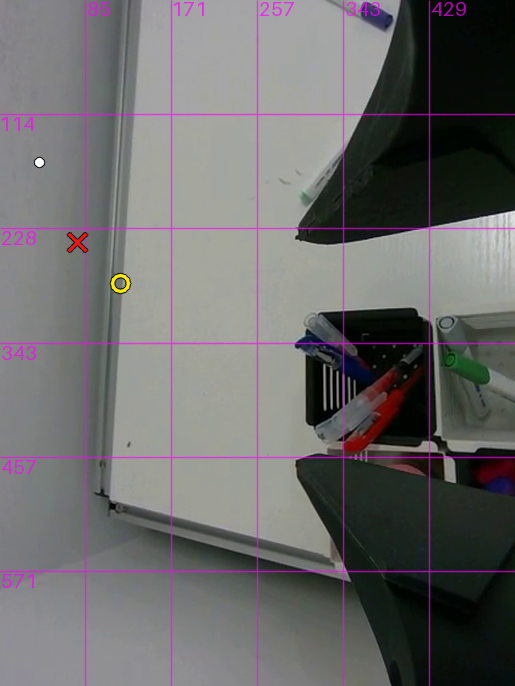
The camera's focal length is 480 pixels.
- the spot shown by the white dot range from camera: 56 centimetres
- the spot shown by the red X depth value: 60 centimetres
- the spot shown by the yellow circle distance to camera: 59 centimetres
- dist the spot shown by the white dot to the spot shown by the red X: 10 centimetres
